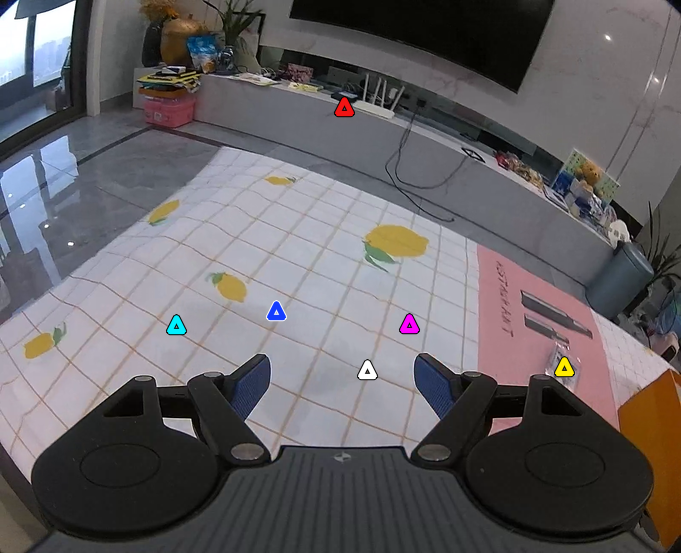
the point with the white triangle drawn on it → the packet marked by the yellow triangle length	269 millimetres
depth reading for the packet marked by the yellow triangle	326 millimetres
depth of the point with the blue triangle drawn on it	298 millimetres
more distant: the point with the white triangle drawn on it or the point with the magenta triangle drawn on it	the point with the magenta triangle drawn on it
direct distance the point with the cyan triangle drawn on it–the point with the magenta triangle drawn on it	233 millimetres
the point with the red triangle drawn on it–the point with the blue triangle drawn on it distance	1277 millimetres
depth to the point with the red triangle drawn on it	1271 millimetres
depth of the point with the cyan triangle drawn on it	256 millimetres
